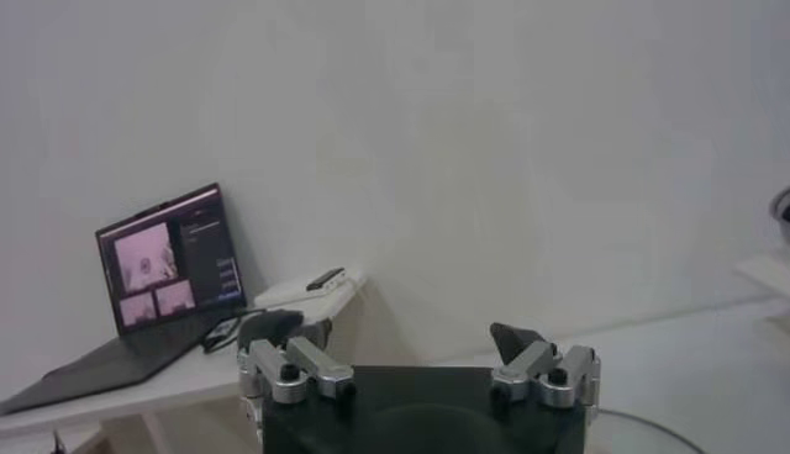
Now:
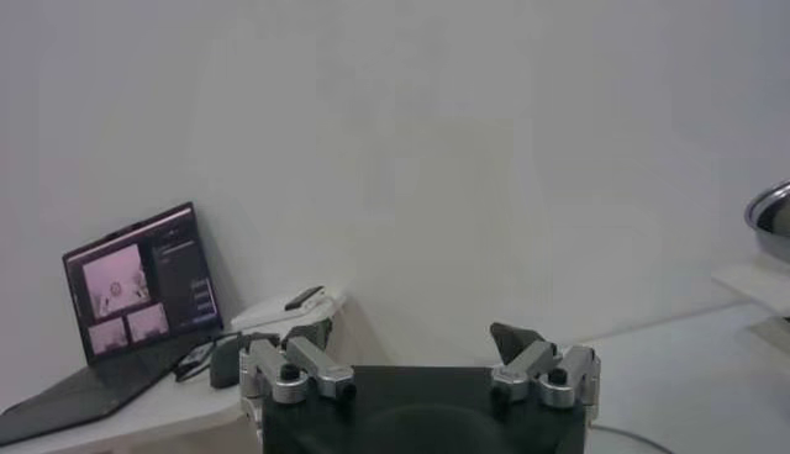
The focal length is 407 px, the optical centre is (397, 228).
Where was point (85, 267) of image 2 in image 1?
[117, 243]
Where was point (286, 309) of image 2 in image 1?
[308, 289]
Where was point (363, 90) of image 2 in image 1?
[388, 76]
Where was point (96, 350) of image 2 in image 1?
[127, 322]
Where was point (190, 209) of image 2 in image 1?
[216, 189]
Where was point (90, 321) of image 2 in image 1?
[121, 295]
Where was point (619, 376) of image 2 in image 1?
[634, 365]
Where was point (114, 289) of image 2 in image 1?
[144, 265]
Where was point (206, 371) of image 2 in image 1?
[233, 344]
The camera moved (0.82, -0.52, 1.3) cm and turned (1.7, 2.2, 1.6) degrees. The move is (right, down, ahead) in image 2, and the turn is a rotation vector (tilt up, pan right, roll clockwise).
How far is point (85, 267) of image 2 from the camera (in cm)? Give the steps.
Same point in image 1: (117, 243)
Lens distortion: small
With the camera's turn undone = (117, 243) rotated by (-1.7, -2.2, -1.6) degrees = (94, 264)
Shift in x = 94 - 85 = 9 px, too small to triangulate
Depth by eye: about 87.1 cm
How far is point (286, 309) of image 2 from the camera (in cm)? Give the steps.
Same point in image 1: (308, 289)
Lens distortion: small
With the camera's turn undone = (308, 289) rotated by (-1.7, -2.2, -1.6) degrees = (293, 305)
Shift in x = 293 - 286 = 7 px, too small to triangulate
Depth by eye: about 67.6 cm
